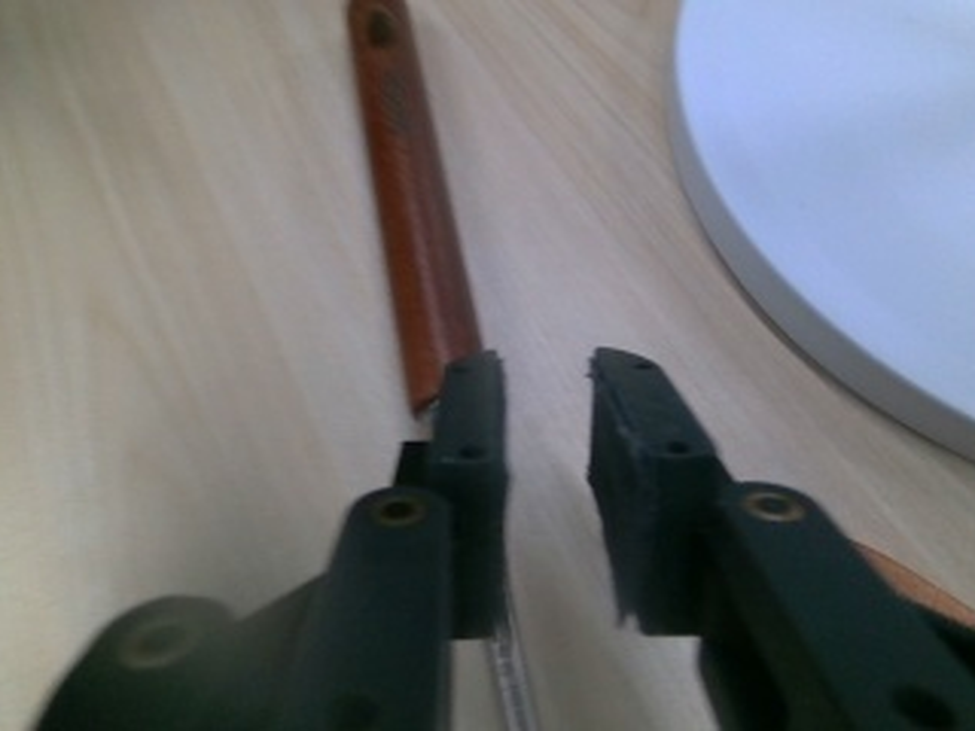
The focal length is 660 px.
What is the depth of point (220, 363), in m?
0.150
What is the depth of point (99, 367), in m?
0.153
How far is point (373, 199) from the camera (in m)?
0.165
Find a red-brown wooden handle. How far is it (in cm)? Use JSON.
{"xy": [415, 217], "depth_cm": 14.4}
